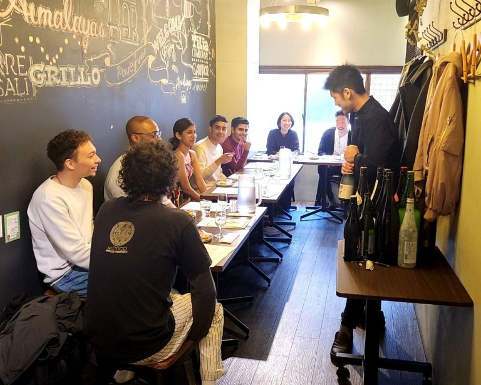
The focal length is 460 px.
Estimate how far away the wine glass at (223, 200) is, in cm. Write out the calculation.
Opposite edges: (223, 193), (222, 210)
Real size ≈ 10.8 cm
Apparent size = √((223 − 222)² + (210 − 193)²) = 17 px
Distance from the camera = focal length × real size / apparent size = 460 × 10.8 / 17 = 292.2 cm
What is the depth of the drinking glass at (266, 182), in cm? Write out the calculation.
Opposite edges: (266, 171), (263, 196)
Real size ≈ 22.6 cm
Apparent size = √((266 − 263)² + (196 − 171)²) = 25 px
Distance from the camera = focal length × real size / apparent size = 460 × 22.6 / 25 = 415.8 cm
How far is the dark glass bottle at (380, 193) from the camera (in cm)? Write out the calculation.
Opposite edges: (388, 168), (374, 217)
Real size ≈ 23.3 cm
Apparent size = √((388 − 374)² + (217 − 168)²) = 51 px
Distance from the camera = focal length × real size / apparent size = 460 × 23.3 / 51 = 210.2 cm
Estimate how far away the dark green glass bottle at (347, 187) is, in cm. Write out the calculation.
Opposite edges: (346, 173), (346, 201)
Real size ≈ 14.6 cm
Apparent size = 201 − 173 = 28 px
Distance from the camera = focal length × real size / apparent size = 460 × 14.6 / 28 = 239.9 cm
